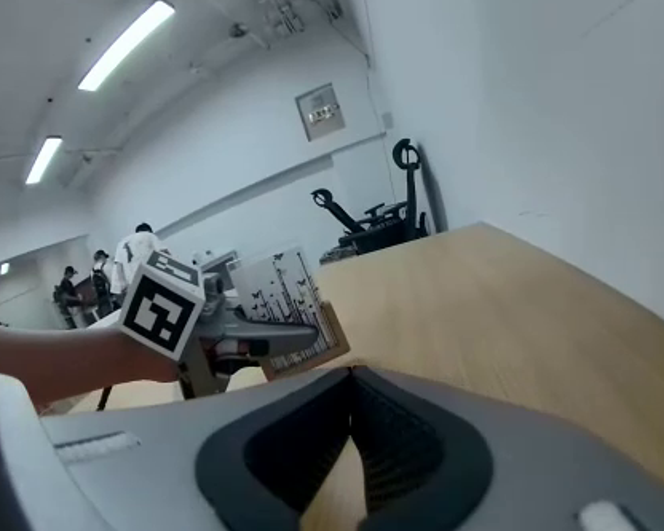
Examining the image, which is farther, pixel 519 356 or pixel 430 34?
pixel 430 34

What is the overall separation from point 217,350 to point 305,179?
2.79 metres

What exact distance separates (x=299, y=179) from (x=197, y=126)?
1.61 m

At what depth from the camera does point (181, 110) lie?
105.04 inches

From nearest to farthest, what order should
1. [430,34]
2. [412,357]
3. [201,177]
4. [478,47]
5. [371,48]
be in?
[412,357] → [478,47] → [430,34] → [371,48] → [201,177]

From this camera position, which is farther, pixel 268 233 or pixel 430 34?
pixel 268 233

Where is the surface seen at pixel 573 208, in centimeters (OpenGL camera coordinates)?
(33.7, 7.6, -24.0)

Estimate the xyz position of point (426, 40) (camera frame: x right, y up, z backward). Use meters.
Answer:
(0.275, 0.680, -0.524)

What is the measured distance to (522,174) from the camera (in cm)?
35.1

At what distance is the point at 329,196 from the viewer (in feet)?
6.35

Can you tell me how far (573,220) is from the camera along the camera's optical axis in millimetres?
246

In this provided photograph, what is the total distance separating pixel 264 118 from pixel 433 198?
228.8 centimetres

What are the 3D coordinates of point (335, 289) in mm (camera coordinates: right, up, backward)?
(8, -54, -544)

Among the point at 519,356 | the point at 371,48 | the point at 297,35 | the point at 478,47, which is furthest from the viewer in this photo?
the point at 297,35

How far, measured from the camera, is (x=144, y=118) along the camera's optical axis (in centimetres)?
270.3

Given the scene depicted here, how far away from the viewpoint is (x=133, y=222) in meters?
3.54

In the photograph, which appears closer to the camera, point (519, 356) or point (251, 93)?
point (519, 356)

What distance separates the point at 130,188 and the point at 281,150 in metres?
2.85

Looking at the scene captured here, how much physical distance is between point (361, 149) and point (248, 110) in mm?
1465

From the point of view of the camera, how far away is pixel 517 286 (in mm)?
279

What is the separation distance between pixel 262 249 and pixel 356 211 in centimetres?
139.8

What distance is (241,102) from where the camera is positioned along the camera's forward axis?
8.210 ft

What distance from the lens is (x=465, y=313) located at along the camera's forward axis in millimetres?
279
